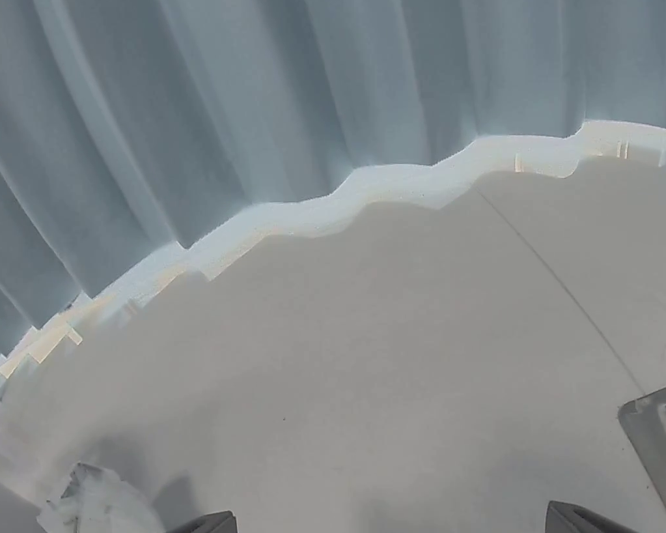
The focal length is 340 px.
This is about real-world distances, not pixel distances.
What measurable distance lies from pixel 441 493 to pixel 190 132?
564mm

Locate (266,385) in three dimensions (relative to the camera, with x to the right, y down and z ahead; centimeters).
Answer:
(-6.0, 10.0, 28.1)

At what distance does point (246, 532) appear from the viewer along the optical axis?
0.18 meters

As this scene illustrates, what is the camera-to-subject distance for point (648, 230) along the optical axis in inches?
10.34

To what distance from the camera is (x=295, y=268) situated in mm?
430

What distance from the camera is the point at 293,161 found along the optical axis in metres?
0.49

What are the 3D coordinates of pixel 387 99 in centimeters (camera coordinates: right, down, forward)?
(6.7, -23.4, 45.7)

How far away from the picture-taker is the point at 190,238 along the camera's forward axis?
55.5 centimetres

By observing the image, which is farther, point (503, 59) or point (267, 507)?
point (503, 59)

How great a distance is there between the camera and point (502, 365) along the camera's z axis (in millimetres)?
209

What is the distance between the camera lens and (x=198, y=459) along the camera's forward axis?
0.793 ft

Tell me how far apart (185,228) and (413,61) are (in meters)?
0.41

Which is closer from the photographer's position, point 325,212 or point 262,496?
point 262,496

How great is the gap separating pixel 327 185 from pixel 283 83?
0.504 ft

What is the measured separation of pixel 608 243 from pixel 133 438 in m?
0.52

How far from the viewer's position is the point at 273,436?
23.3 cm

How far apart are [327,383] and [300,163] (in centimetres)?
33.7

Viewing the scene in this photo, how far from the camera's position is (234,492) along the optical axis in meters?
0.20

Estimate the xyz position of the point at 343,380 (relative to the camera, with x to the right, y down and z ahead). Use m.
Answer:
(0.007, 0.088, 0.255)

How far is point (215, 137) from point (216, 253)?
0.607 ft

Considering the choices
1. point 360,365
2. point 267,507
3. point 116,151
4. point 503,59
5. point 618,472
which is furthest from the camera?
point 116,151

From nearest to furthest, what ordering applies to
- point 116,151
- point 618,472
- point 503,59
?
point 618,472 < point 503,59 < point 116,151
